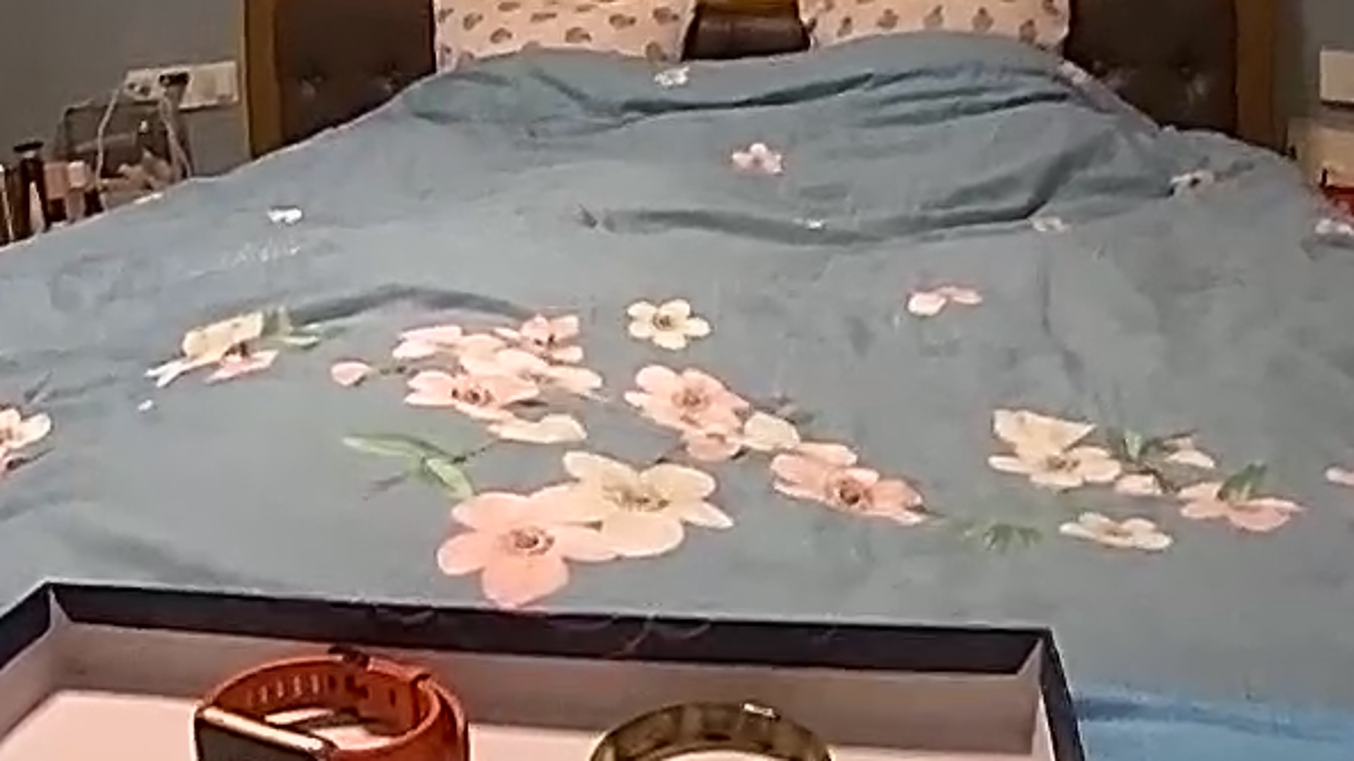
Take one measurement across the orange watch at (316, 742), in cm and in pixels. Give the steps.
Physical size ≈ 7.0 cm
Edge pixels: (196, 760), (463, 722)
Size in the image = √((463 - 196)² + (760 - 722)²) = 270 px
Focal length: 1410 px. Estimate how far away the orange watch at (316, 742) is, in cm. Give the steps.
Depth = focal length · physical size / size in the image = 1410 · 7.0 / 270 = 36.6 cm
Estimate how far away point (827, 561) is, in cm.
63.2
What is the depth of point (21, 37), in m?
2.722
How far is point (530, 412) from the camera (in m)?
0.795
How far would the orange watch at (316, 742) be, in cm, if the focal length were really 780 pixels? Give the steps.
Depth = focal length · physical size / size in the image = 780 · 7.0 / 270 = 20.2 cm
